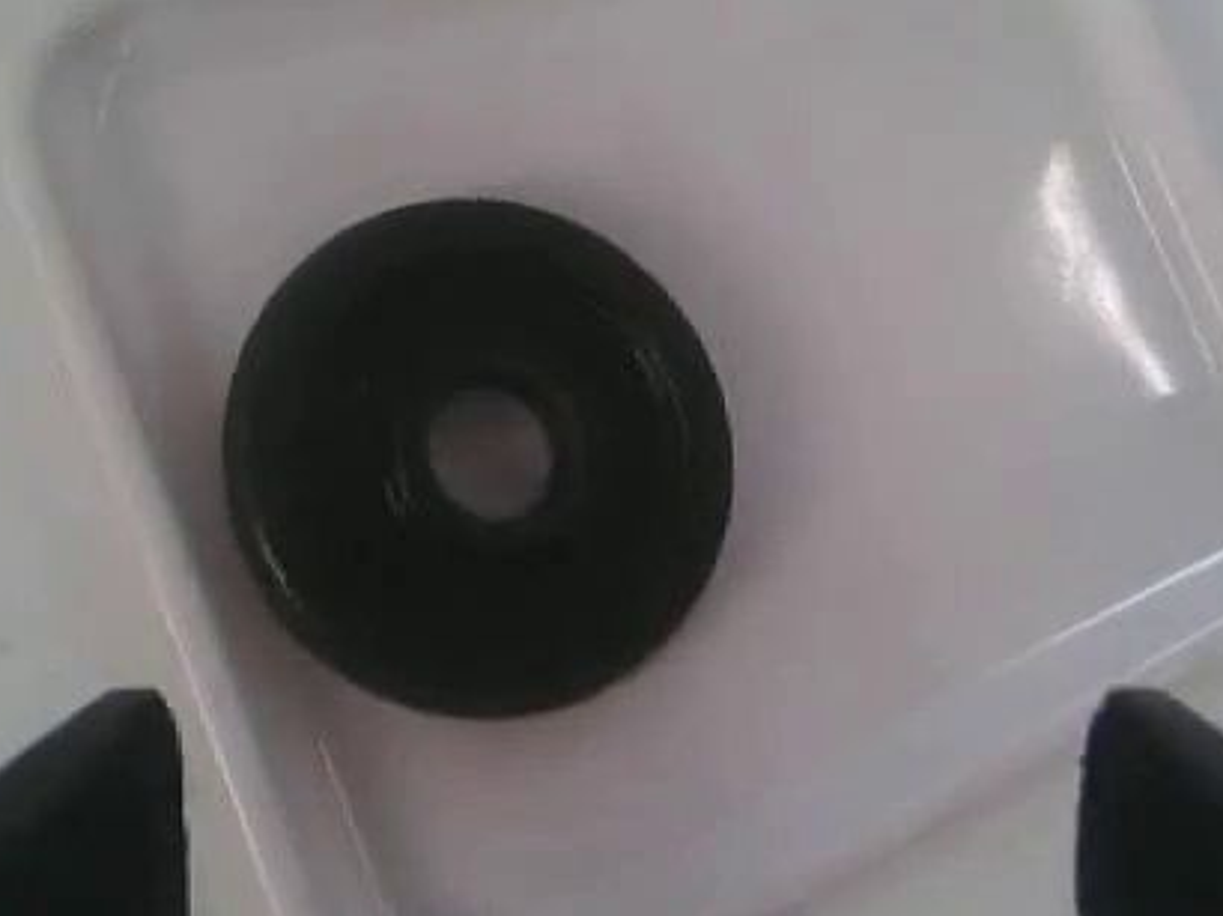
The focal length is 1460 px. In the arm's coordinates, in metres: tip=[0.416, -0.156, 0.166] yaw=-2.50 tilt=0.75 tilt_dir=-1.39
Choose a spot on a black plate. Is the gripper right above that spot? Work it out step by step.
Black plate: at (478, 455)
Going straight down, the gripper lands at: (273, 828)
Offset right in the image ≈ 0.033 m
Offset up in the image ≈ 0.070 m
Image right, in the arm's axes = (cos(yaw), sin(yaw)) = (cos(-2.50), sin(-2.50)) = (-0.801, -0.598)
Image up, in the arm's axes = (-sin(yaw), cos(yaw)) = (0.598, -0.801)
Move = offset right × image right + offset up × image up = 0.033 × (-0.801, -0.598) + 0.070 × (0.598, -0.801) = (0.015, -0.076) m
Goal = tip + move = (0.416, -0.156) + (0.015, -0.076) = (0.431, -0.232) m
Length of the move = √(0.015² + (-0.076)²) = 0.077 m
Lined up (within 0.02 m)? 0.077 ≥ 0.02, so no
